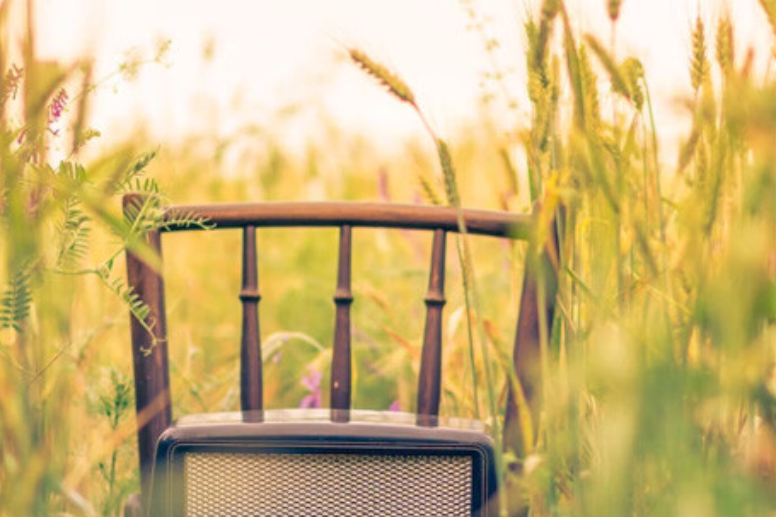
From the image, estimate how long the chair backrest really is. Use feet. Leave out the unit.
1.4
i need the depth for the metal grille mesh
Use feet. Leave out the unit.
5.2
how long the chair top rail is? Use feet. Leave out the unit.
1.2
